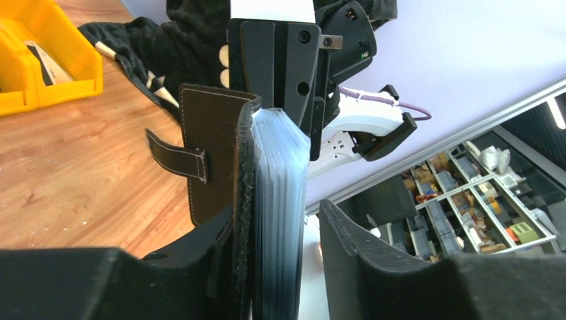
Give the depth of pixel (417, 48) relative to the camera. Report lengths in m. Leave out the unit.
0.747
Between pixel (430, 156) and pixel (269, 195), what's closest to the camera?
pixel (269, 195)
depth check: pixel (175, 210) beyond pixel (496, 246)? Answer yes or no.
no
